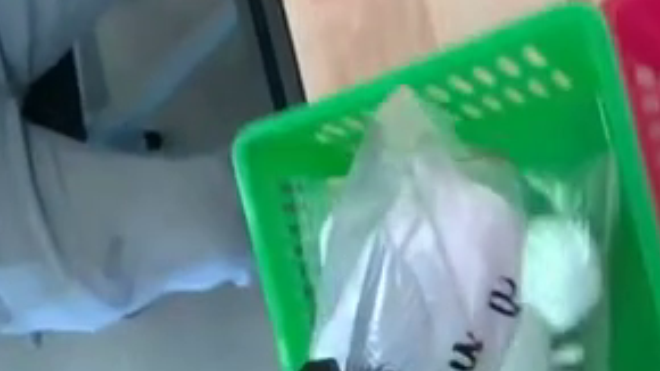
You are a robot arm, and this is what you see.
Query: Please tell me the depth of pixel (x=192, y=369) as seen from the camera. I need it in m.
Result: 1.34 m
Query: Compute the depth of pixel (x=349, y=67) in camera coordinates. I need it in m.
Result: 0.28 m
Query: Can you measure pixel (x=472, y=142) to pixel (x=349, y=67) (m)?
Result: 0.06 m
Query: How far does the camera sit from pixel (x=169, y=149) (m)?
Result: 1.33 m
